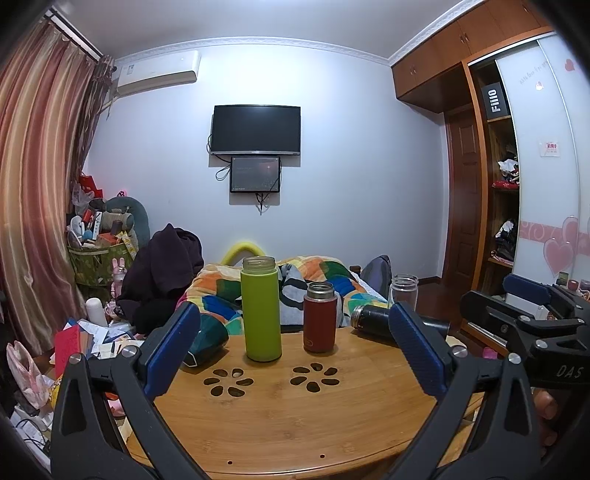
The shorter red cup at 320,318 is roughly 6.1 cm across.
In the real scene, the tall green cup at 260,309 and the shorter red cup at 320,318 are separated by 10.5 cm, point to point.
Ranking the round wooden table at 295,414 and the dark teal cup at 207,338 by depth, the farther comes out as the dark teal cup.
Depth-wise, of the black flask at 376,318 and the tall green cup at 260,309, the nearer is the tall green cup.
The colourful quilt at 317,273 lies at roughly 108.9 cm from the camera.
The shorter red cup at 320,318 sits 37.7 cm from the camera.
